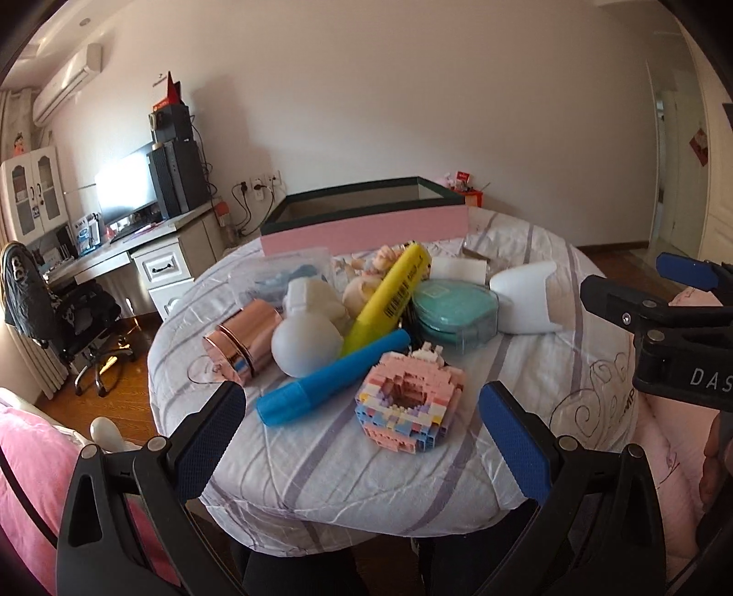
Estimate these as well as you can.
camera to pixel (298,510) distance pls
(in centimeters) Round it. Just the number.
12

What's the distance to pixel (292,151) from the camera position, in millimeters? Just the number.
1329

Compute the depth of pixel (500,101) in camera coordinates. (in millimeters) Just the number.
1233

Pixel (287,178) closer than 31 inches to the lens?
no

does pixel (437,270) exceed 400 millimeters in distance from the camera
no

